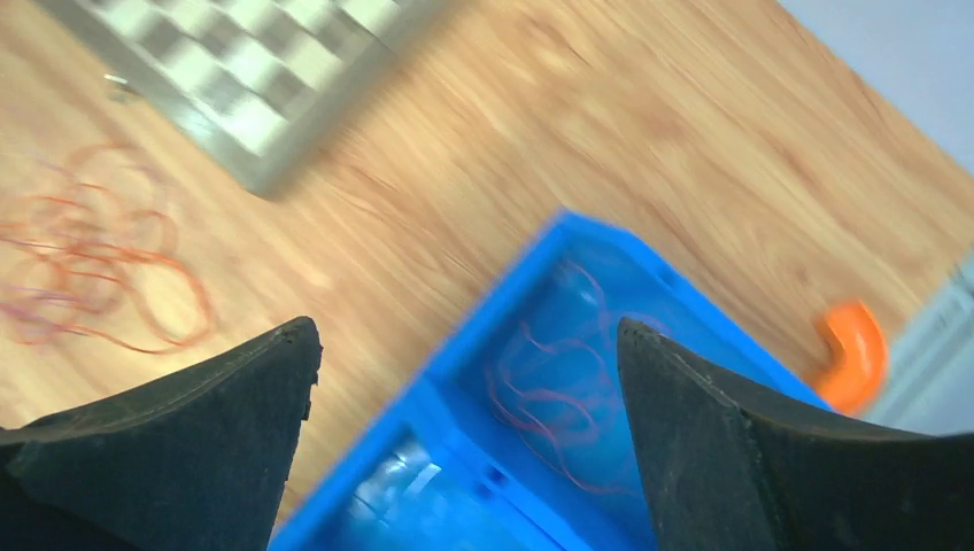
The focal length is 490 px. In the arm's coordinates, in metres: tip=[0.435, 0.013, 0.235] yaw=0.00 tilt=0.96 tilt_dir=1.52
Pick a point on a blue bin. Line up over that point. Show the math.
Blue bin: pixel (505, 419)
Where the gripper would land: (456, 319)
Offset right in the image: about 0.036 m
Offset up in the image: about -0.073 m
Image right, in the arm's axes = (cos(yaw), sin(yaw)) = (cos(0.00), sin(0.00)) = (1.000, 0.000)
Image up, in the arm's axes = (-sin(yaw), cos(yaw)) = (0.000, 1.000)
Move = offset right * image right + offset up * image up = 0.036 * (1.000, 0.000) + (-0.073) * (0.000, 1.000) = (0.036, -0.073) m
Target = tip + move = (0.435, 0.013) + (0.036, -0.073) = (0.471, -0.060) m
Distance to move = sqrt(0.036^2 + (-0.073)^2) = 0.081 m
Lined up to begin with (within 0.02 m)? 0.081 >= 0.02, so no
